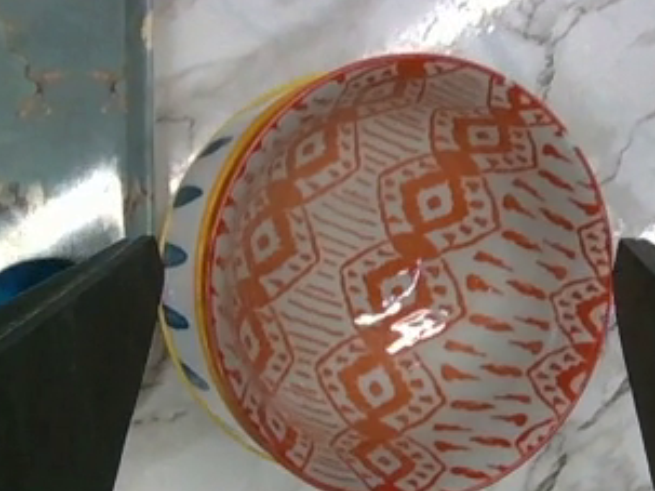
<question>Calculate the distance from point [31, 191] to point [483, 273]. Answer in inches.</question>
<answer>6.1</answer>
<question>Estimate the camera's range to point [98, 187]. Answer in inches.</question>
<answer>11.8</answer>
<question>What's the z-distance of point [37, 89] from the camera? Answer in inches.</question>
<answer>11.8</answer>
<question>need distance point [284, 280] to point [552, 37]
Answer in inches.</question>
<answer>5.7</answer>
<question>Tell me the distance from the camera to point [31, 191]. Answer in inches.</question>
<answer>11.8</answer>
<question>If I drew a straight line from point [139, 340] to point [98, 187], how long would it be? Answer in inches.</question>
<answer>6.5</answer>
<question>Looking at this photo, what's the depth of point [483, 273]? Answer in inches.</question>
<answer>10.6</answer>
